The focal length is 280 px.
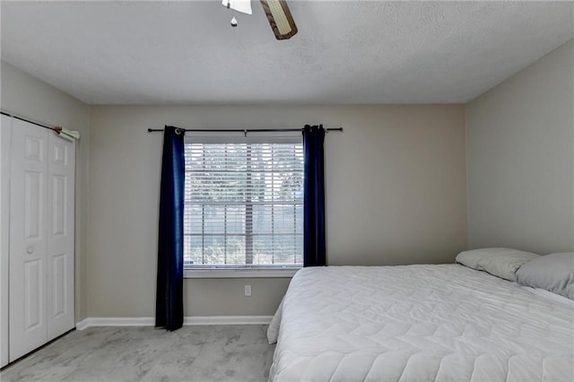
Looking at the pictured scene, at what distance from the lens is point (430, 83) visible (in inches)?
107

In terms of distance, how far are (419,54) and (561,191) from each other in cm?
147

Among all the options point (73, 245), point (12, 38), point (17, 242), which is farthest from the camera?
point (73, 245)

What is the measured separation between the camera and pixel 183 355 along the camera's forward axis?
2.48 m

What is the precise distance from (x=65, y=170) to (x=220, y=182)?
5.06 ft

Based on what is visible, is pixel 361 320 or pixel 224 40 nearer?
pixel 361 320

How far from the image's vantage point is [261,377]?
2.17 m

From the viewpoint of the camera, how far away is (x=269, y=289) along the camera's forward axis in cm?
321

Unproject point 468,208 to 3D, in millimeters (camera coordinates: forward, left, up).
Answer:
(3219, -2054, -198)

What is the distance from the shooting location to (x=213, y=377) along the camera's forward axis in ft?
7.07

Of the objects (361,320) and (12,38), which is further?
(12,38)

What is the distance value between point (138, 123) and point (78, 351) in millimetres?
2329

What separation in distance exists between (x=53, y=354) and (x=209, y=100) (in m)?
2.79

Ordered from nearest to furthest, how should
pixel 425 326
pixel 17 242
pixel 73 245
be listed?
pixel 425 326 < pixel 17 242 < pixel 73 245

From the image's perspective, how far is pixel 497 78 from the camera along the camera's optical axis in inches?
103

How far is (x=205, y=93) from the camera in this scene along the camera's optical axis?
293cm

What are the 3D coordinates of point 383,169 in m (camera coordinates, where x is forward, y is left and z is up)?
(3.25, -1.10, 0.25)

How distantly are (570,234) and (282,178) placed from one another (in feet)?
8.08

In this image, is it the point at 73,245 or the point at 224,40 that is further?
the point at 73,245

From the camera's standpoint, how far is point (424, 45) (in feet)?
6.79

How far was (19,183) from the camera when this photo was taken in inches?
95.1

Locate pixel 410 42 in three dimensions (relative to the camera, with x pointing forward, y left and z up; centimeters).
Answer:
(203, -88, 106)

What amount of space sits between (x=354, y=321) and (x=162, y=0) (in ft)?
6.67
